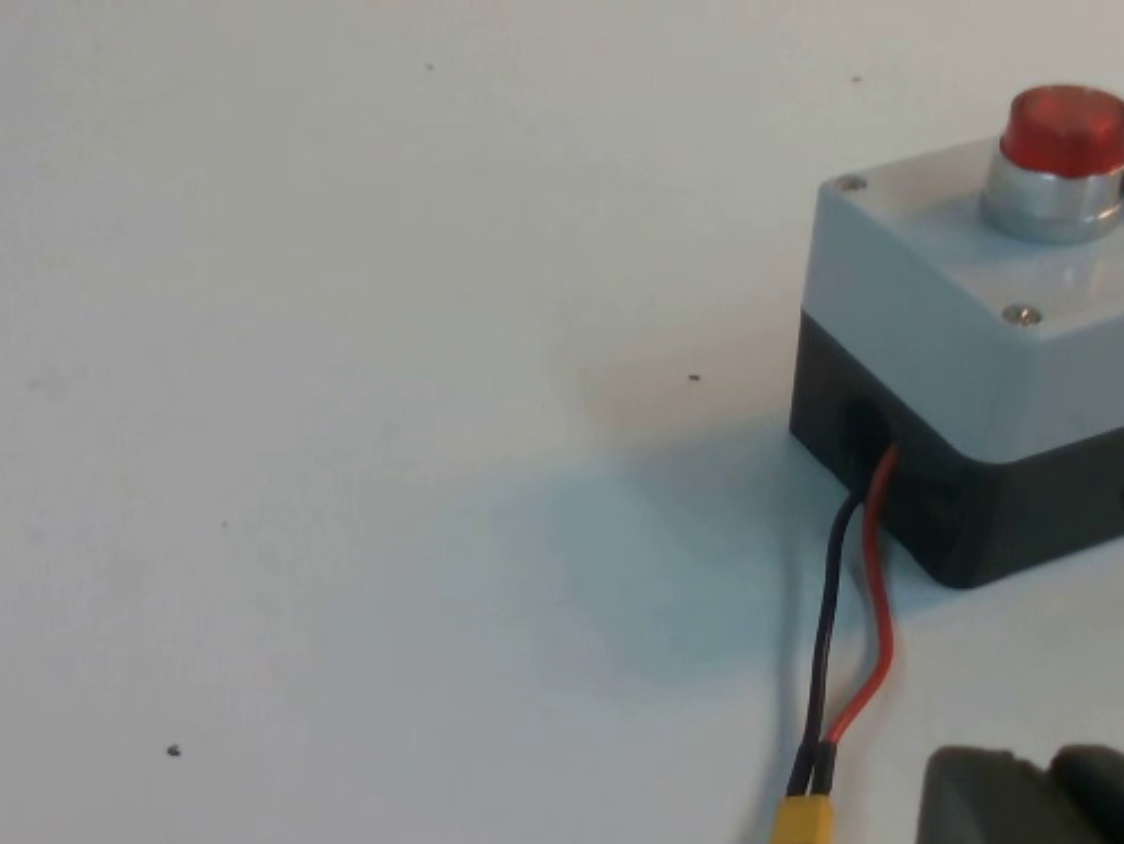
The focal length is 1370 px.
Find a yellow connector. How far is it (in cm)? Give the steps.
Location: (801, 838)
Edges: (775, 826), (830, 836)
Apparent size = √((830 - 775)² + (836 - 826)²) = 56 px
Real size ≈ 1.0 cm
Distance = focal length × real size / apparent size = 1370 × 1.0 / 56 = 24.5 cm
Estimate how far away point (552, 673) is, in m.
0.296
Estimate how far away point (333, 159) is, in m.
0.482
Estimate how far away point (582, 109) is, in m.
0.500
